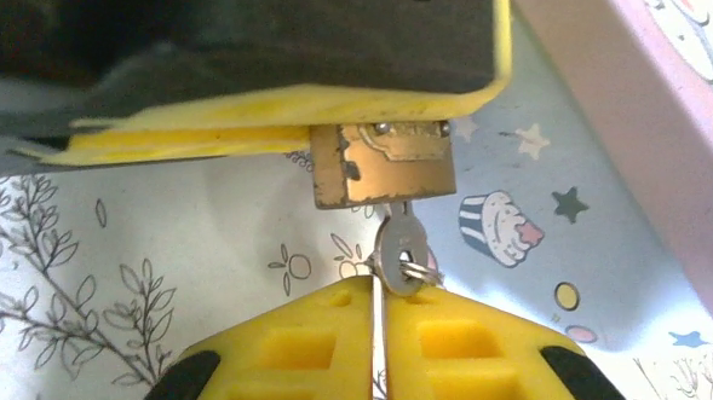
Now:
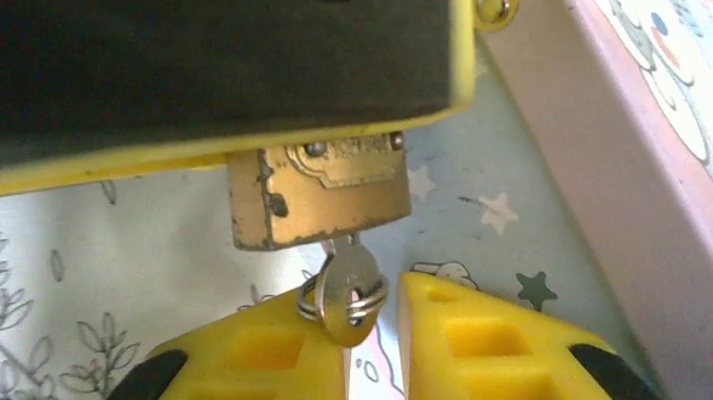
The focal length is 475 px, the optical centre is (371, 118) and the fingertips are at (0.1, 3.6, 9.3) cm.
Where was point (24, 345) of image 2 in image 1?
[71, 281]
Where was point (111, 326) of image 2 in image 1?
[150, 272]
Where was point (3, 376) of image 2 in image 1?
[53, 307]
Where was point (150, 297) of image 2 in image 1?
[188, 247]
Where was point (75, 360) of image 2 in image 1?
[117, 299]
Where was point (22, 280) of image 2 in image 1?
[69, 224]
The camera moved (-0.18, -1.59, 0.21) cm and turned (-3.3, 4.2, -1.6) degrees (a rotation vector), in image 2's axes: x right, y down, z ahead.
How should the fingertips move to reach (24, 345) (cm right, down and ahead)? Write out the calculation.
In image 1: (71, 281)
Lens distortion: small
With the camera's turn undone = (71, 281) rotated by (3.3, -4.2, 1.6) degrees = (22, 249)
Shift in y = 249 - 345 = -96 px
Pixels from centre = 249 - 118 = 131 px
Depth = (focal length * move down - pixels from centre * move ahead) / shift = (475 * (-1.59) - 131 * 0.21) / (-96) = (-755.25 - 27.51) / (-96) = -782.76 / (-96) = 8.2 cm
Right of the camera = (x - centre x) * depth / focal length = (24 - 371) * 8.2 / 475 = -6.0 cm
Down from the camera = (y - centre y) * depth / focal length = (345 - 118) * 8.2 / 475 = 3.9 cm
From the fingertips = (right, down, depth) - fingertips = (-6.0, 3.9, 8.2) - (0.1, 3.6, 9.3) = (-6.1, 0.3, -1.1) cm
Is that point where the fingertips would close? no
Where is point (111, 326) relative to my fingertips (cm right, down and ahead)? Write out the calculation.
In image 1: (150, 272)
Lens distortion: small
With the camera's turn undone = (150, 272) rotated by (3.3, -4.2, 1.6) degrees = (106, 241)
Shift in y = 241 - 326 = -85 px
Pixels from centre = 241 - 118 = 123 px
Depth = (focal length * move down - pixels from centre * move ahead) / shift = (475 * (-1.59) - 123 * 0.21) / (-85) = (-755.25 - 25.83) / (-85) = -781.08 / (-85) = 9.2 cm
Right of the camera = (x - centre x) * depth / focal length = (111 - 371) * 9.2 / 475 = -5.0 cm
Down from the camera = (y - centre y) * depth / focal length = (326 - 118) * 9.2 / 475 = 4.0 cm
From the fingertips = (right, down, depth) - fingertips = (-5.0, 4.0, 9.2) - (0.1, 3.6, 9.3) = (-5.1, 0.4, -0.1) cm
Is that point where the fingertips would close? no
